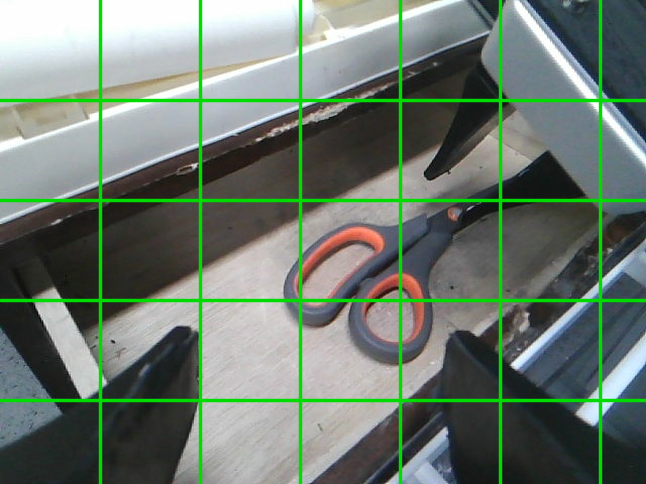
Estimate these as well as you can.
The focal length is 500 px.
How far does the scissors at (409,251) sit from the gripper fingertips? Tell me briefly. 169 millimeters away.
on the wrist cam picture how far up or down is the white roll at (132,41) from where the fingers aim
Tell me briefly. Offset is 69 millimeters up.
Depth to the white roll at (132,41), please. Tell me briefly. Roughly 169 millimeters.
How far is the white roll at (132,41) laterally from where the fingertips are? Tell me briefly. Close to 63 millimeters to the left.
